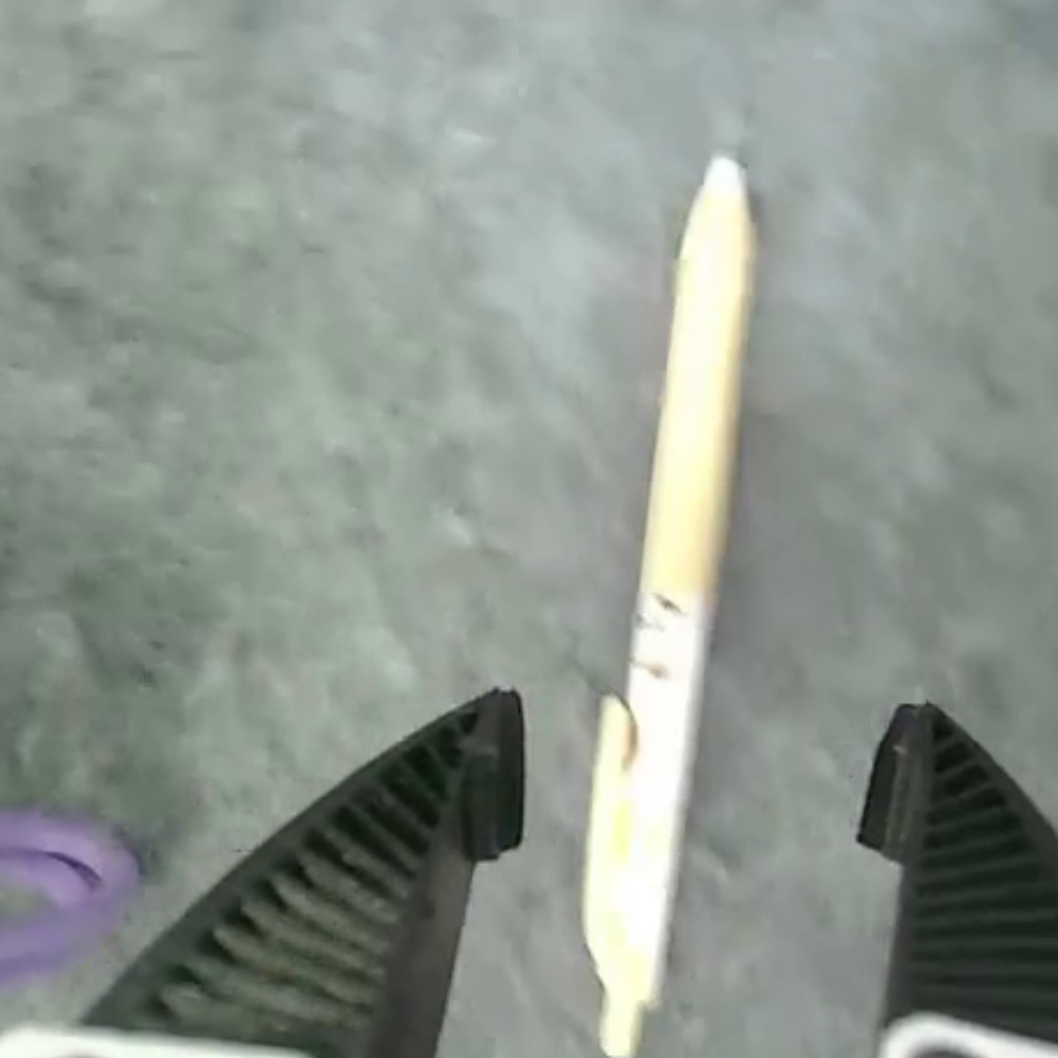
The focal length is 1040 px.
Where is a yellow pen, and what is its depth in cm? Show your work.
Pixel: (665, 605)
Edges: (603, 1050), (729, 156)
Span in pixels = √((729 - 603)² + (1050 - 156)²) = 903 px
True span ≈ 15.2 cm
Distance = focal length × true span / span in pixels = 1040 × 15.2 / 903 = 17.5 cm
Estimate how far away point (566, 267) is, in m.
0.174
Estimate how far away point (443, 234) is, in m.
0.174
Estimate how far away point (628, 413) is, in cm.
17.5
